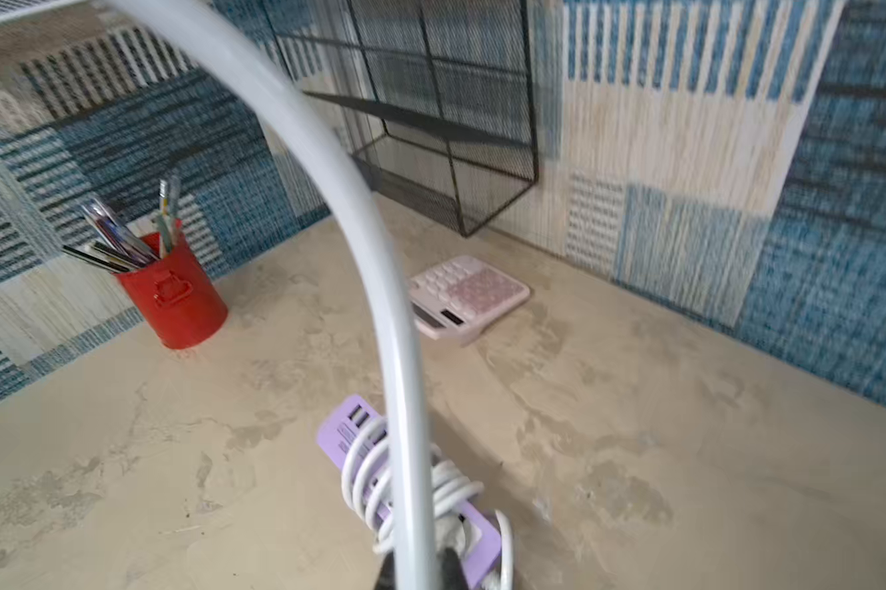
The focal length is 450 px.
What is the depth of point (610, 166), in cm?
46.7
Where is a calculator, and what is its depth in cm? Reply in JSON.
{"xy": [462, 294], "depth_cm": 51.5}
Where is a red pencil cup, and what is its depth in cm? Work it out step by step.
Location: (174, 294)
Endpoints: (156, 262), (207, 337)
Apparent size = sqrt((207 - 156)**2 + (337 - 262)**2) = 91 px
Real size ~ 10.8 cm
Distance = focal length * real size / apparent size = 450 * 10.8 / 91 = 53.4 cm
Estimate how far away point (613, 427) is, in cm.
38.3
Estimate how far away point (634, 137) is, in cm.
43.2
